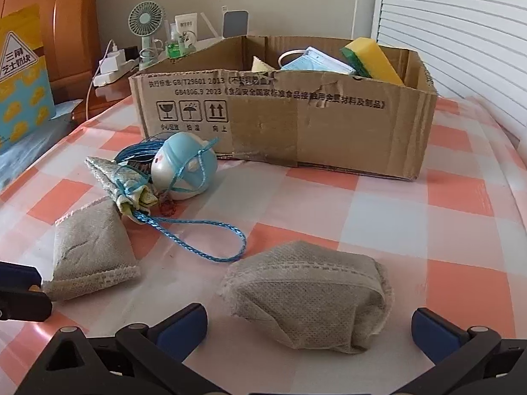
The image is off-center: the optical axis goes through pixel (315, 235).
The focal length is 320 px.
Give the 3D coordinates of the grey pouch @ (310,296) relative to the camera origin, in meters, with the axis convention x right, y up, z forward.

0.000, -0.026, 0.136

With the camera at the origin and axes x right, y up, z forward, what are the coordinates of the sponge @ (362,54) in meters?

0.048, 0.167, 0.255

